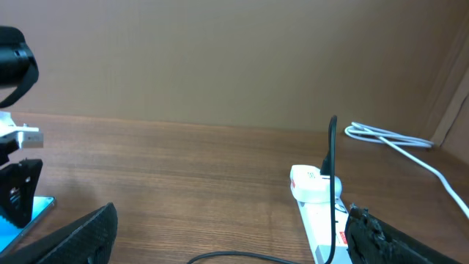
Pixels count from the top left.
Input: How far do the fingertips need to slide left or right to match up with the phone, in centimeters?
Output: In the left-right direction, the phone is displaced from the claw by 26.8 centimetres left.
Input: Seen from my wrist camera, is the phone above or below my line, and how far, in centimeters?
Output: In the gripper's frame, the phone sits relative to its pointing line, up or down, at 16.2 centimetres down.
